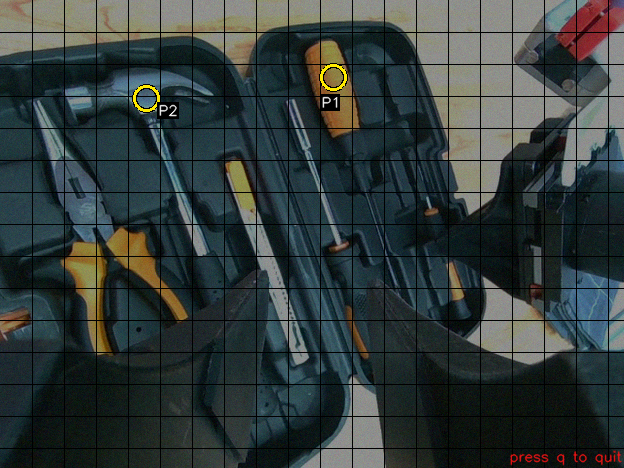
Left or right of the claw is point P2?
Left

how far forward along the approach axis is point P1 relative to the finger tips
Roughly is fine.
~163 mm

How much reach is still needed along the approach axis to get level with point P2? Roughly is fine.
~101 mm

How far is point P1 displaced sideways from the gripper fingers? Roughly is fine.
7 mm right

